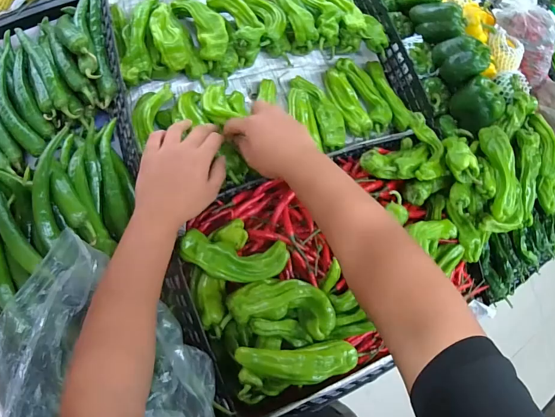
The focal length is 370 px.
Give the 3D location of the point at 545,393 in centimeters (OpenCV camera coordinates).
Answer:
(176.7, 115.1, 170.5)

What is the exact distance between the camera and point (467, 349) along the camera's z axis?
24.8 cm

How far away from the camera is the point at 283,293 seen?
46.0 cm

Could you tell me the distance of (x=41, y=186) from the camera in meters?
0.35

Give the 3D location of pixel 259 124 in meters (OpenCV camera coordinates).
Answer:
(-0.022, -0.103, 0.441)

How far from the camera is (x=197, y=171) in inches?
16.85

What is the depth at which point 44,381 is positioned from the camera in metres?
0.29

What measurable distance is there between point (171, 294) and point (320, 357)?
218 millimetres

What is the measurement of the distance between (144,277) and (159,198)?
0.09 metres

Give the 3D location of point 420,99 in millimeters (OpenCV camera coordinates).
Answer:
(268, -214, 646)

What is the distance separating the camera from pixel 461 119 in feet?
2.07

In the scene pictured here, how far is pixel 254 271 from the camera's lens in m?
0.45

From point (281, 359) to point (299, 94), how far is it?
424 millimetres

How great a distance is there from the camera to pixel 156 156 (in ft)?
1.39

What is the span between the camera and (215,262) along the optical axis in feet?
1.39
